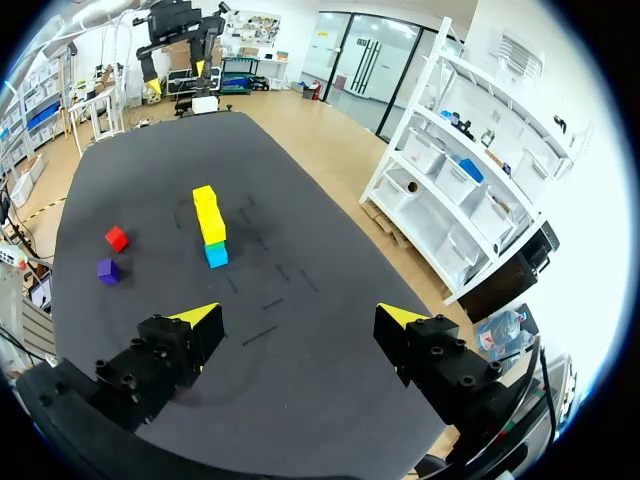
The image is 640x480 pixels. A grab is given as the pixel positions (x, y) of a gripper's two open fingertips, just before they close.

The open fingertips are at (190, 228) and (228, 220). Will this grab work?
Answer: Yes

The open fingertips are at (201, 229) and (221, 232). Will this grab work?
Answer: No

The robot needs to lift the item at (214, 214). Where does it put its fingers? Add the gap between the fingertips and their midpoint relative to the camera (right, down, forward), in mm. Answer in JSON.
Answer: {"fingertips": [[192, 225], [224, 218]], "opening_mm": 53, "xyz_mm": [-150, -17, 301]}

